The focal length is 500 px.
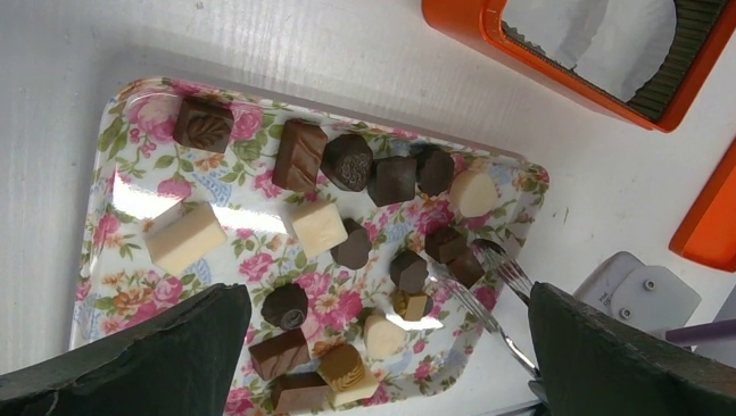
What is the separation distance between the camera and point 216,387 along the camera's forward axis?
125 mm

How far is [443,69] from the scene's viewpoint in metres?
0.30

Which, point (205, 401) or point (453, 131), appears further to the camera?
point (453, 131)

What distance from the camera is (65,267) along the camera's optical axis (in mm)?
243

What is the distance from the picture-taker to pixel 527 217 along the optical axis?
0.38 meters

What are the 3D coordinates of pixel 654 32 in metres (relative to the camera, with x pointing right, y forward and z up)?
(0.207, 0.349, 0.127)

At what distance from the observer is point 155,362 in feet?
0.31

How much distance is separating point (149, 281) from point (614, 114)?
29.7cm

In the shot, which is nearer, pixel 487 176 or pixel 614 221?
pixel 487 176

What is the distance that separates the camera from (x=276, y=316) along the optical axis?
0.30 meters

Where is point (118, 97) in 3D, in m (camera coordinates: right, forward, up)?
(-0.102, 0.208, 0.045)

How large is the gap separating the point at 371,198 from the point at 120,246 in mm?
136

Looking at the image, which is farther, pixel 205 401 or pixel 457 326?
pixel 457 326

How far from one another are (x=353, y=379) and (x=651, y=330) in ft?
0.62

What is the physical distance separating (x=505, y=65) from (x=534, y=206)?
0.11m

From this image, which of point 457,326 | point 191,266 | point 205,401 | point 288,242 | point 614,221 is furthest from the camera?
point 614,221

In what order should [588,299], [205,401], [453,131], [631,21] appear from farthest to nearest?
[631,21]
[453,131]
[588,299]
[205,401]

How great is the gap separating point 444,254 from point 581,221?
174 millimetres

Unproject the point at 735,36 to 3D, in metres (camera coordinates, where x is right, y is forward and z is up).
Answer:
(0.330, 0.430, 0.154)

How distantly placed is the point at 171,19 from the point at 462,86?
170 mm

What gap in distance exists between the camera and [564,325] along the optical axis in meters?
0.12

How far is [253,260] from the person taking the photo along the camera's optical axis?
28.8 cm

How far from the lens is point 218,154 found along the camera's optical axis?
9.94 inches
